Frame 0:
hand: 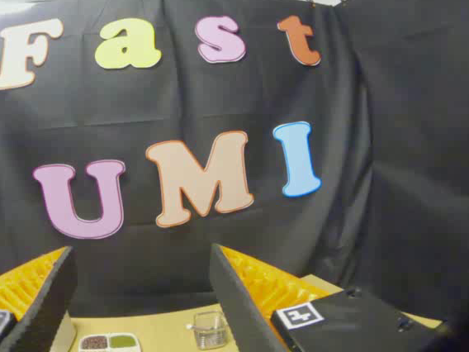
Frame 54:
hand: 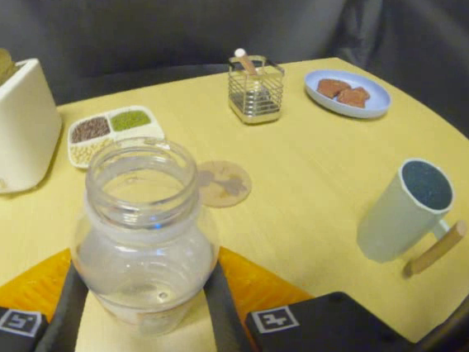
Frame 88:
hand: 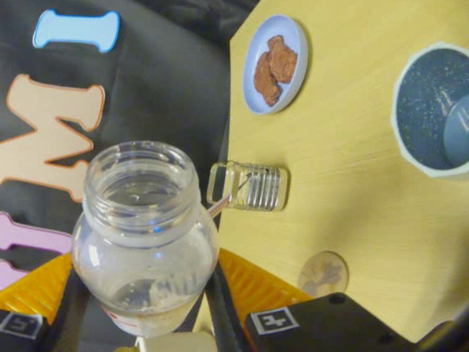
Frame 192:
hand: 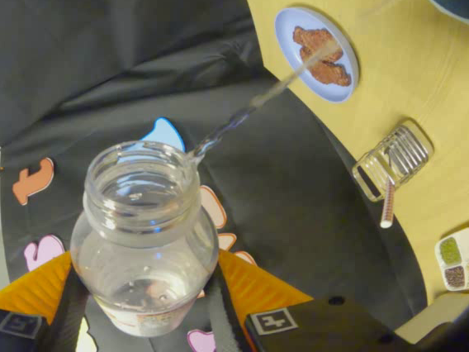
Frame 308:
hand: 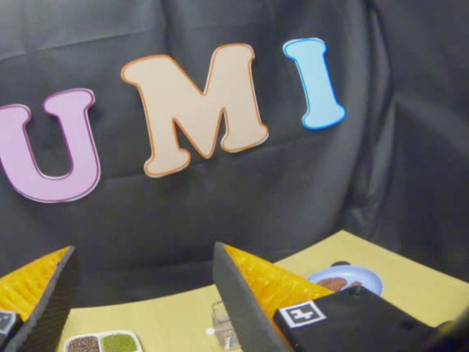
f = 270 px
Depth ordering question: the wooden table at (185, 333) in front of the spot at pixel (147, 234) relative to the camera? yep
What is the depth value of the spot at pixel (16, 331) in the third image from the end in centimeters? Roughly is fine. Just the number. 5
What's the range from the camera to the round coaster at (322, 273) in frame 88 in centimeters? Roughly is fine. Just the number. 29
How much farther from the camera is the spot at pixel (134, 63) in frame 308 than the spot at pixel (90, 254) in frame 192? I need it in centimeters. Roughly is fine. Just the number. 43
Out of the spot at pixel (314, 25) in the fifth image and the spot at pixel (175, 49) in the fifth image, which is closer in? spot at pixel (175, 49) in the fifth image
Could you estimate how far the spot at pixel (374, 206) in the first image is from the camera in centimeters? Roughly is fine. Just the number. 107
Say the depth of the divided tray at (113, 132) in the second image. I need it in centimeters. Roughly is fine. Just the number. 38
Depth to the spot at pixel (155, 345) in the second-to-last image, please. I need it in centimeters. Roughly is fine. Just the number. 60
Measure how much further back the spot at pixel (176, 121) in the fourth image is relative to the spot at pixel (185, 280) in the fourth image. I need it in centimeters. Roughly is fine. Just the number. 73
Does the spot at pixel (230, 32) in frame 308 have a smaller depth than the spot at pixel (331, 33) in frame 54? yep
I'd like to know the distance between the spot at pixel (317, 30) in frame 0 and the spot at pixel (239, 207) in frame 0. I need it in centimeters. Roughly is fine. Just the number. 104
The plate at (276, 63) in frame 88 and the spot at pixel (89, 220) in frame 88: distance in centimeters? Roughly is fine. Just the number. 44
